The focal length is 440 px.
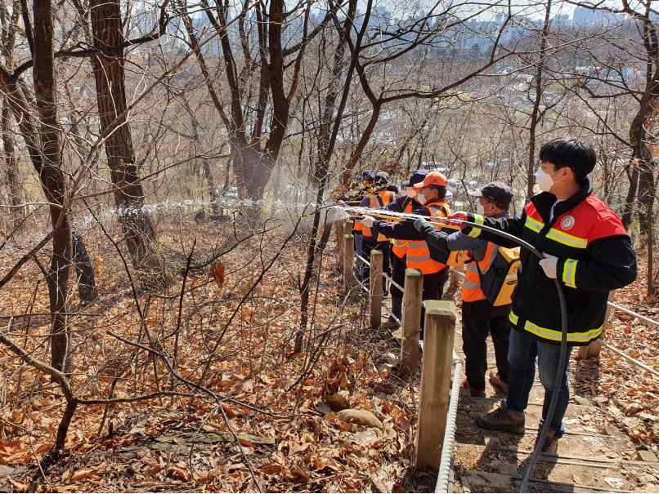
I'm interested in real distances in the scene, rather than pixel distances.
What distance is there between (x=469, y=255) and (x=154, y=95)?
7703mm

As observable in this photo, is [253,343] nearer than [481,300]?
No

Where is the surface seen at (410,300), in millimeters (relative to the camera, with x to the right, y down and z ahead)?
(834, 545, 4531)

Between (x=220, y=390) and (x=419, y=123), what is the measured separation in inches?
520

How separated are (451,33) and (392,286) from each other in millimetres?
3984

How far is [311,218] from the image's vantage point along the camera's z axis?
6.43 meters

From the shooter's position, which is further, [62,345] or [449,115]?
[449,115]

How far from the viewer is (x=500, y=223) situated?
11.0 ft

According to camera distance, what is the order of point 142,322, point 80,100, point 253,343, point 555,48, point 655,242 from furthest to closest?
point 655,242 → point 80,100 → point 555,48 → point 253,343 → point 142,322

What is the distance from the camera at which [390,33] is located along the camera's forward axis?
20.1 ft

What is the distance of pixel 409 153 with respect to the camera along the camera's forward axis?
1538 cm

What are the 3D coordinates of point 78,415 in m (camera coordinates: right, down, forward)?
(-2.02, 1.36, 3.56)

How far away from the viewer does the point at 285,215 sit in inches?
283

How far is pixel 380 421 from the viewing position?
146 inches

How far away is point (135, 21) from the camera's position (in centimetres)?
498

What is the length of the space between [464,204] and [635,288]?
9973 millimetres

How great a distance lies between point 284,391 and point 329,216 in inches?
113

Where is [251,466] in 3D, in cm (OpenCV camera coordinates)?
(-49, 137, 276)

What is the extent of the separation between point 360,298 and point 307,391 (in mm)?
3112

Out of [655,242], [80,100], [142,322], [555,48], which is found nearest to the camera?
[142,322]

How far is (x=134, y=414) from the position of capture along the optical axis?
11.1 feet

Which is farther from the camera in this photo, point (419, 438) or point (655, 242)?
point (655, 242)

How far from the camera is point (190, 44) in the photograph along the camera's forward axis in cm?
678
